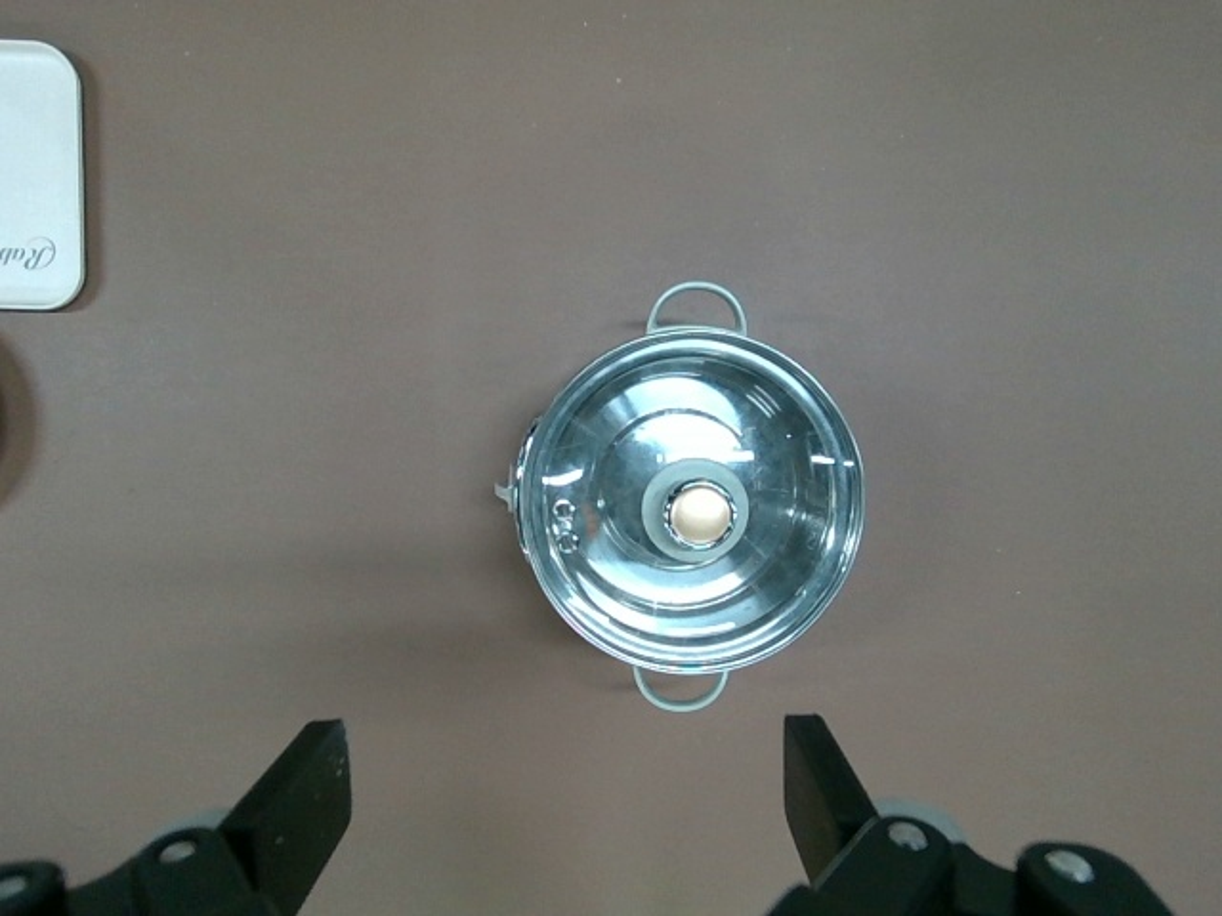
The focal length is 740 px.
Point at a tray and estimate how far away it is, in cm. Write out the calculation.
Position in the image: (33, 174)
Endpoints: (43, 42), (43, 310)
Apparent size = 310 - 42 = 268 px
True size ≈ 22.1 cm
Depth = focal length * true size / apparent size = 740 * 22.1 / 268 = 61.0 cm
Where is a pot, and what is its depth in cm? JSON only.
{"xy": [699, 514], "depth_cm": 47.4}
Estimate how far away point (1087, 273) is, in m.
0.636
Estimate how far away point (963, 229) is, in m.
0.633
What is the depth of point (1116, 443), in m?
0.645
